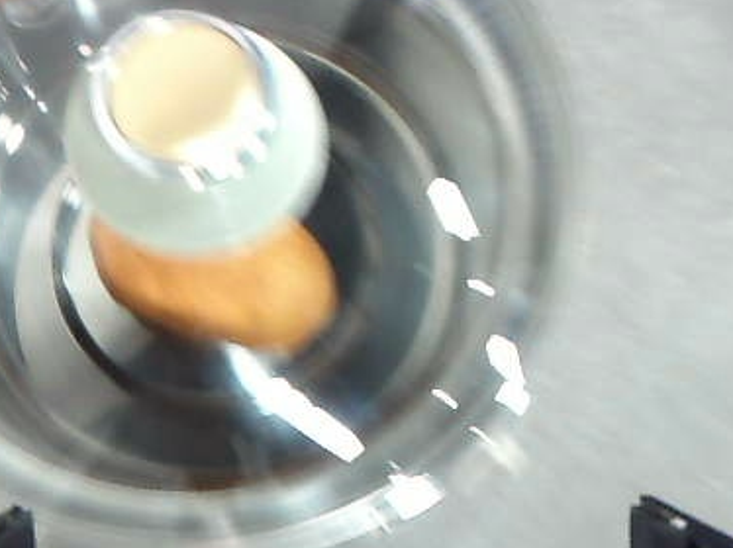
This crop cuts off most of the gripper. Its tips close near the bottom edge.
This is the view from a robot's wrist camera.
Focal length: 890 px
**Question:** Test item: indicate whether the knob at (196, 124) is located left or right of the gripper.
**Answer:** left

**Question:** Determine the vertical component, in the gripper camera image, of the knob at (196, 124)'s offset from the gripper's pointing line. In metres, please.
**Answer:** 0.047 up

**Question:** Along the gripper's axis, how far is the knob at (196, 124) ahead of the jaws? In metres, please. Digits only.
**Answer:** 0.116

